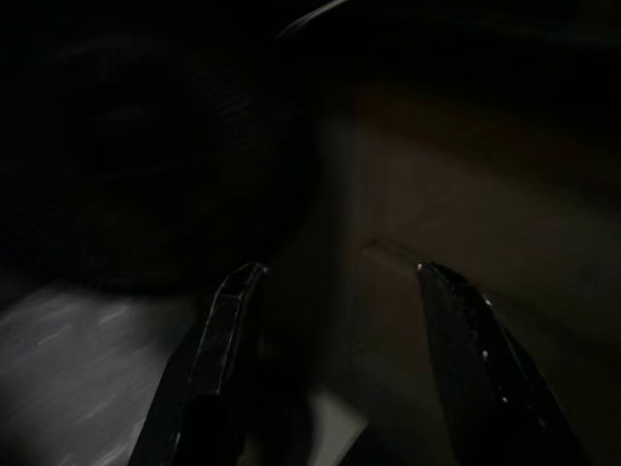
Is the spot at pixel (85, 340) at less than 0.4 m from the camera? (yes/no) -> no
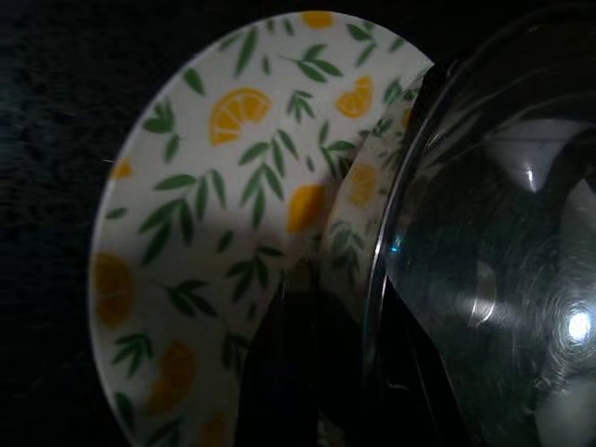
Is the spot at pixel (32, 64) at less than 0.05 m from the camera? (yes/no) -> no
